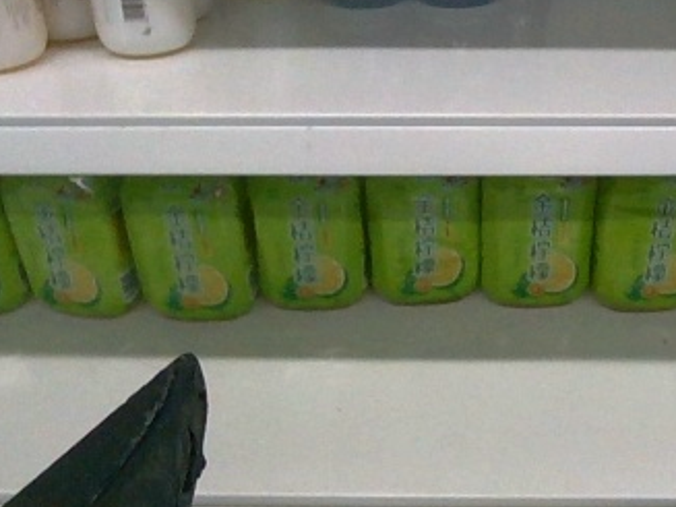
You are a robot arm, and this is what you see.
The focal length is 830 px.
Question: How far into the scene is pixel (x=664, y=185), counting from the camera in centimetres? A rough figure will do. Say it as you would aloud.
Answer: Sixty-four centimetres.

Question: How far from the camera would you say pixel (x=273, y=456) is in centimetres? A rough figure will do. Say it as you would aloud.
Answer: Sixty-four centimetres.

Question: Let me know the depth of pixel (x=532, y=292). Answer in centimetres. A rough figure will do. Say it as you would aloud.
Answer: Seventy-two centimetres.

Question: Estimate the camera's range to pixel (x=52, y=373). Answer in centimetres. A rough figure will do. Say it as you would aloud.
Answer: Seventy-three centimetres.

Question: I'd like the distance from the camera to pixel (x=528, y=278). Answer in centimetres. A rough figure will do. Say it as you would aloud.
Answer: Seventy-two centimetres.

